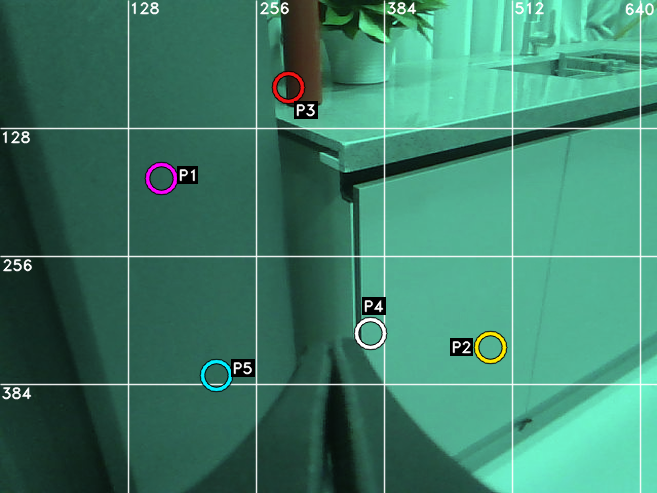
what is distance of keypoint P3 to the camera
95.5 centimeters
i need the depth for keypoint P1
53.4 centimeters
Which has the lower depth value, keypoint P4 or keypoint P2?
keypoint P4
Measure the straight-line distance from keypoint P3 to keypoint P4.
48.0 centimeters
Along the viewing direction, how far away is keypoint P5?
66.4 centimeters
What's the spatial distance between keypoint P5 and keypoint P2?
63.5 centimeters
